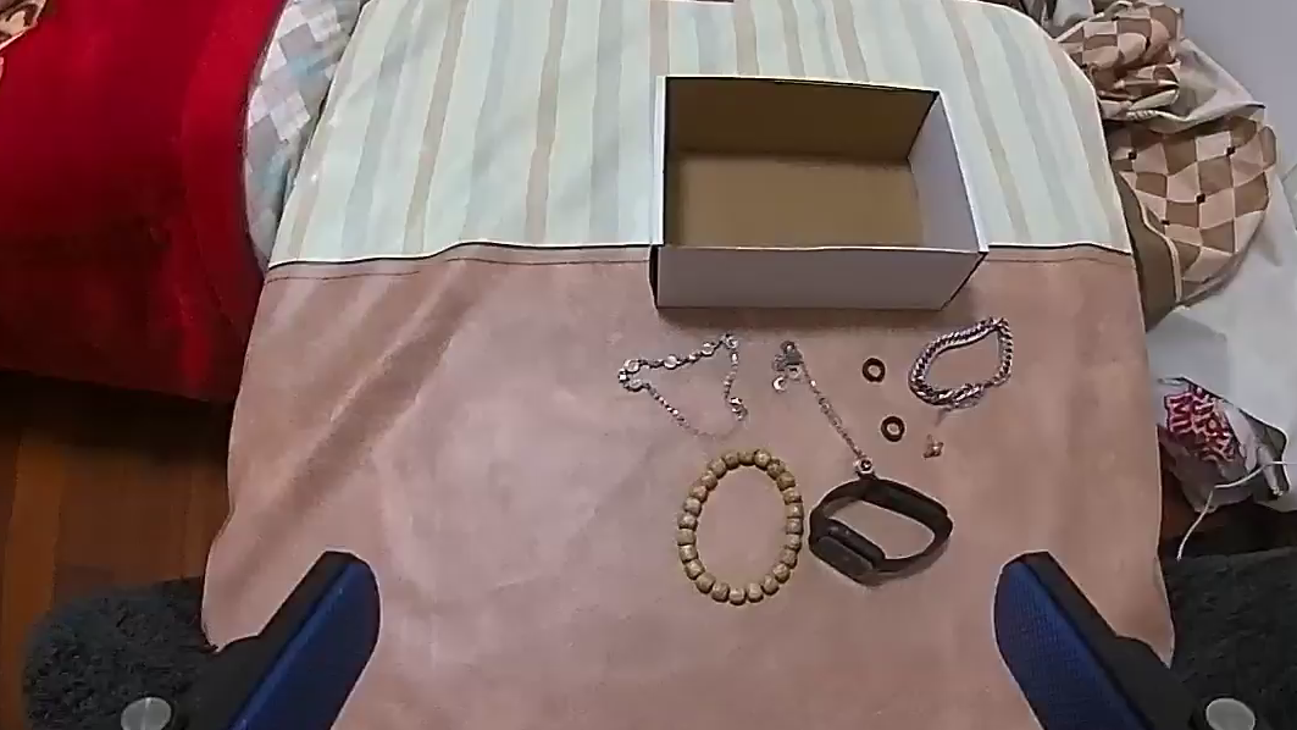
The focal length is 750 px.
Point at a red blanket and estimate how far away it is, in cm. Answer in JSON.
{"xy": [70, 211], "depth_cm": 44.5}
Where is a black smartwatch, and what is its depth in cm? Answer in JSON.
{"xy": [843, 547], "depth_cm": 38.3}
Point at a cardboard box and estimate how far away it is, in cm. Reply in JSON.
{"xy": [796, 194], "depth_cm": 47.7}
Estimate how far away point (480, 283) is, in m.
0.440
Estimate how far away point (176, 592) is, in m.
0.357
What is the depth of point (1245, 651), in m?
0.302
